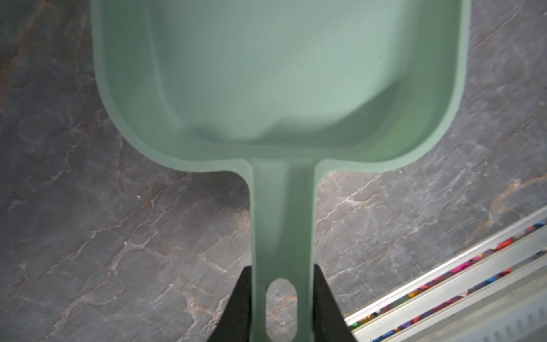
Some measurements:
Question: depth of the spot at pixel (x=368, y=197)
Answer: 12.9 centimeters

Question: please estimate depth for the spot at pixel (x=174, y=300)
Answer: 14.2 centimeters

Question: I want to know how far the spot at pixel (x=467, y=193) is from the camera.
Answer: 13.4 centimeters

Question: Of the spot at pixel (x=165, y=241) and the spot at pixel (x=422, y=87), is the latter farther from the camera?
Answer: no

